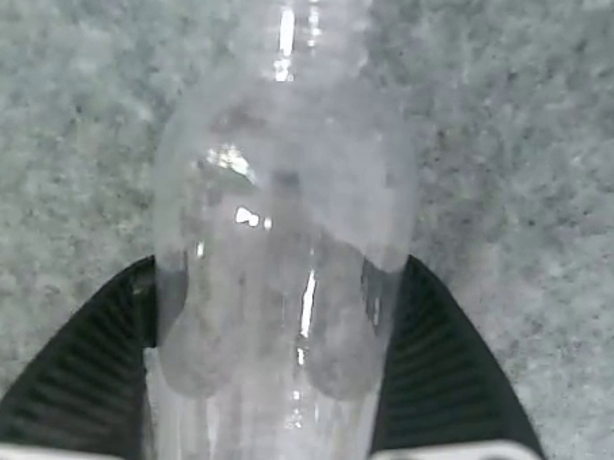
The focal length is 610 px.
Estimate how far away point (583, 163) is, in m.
0.13
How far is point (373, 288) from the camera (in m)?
0.12
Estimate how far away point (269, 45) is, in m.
0.11
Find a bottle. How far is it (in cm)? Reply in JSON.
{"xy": [284, 168], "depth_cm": 11.2}
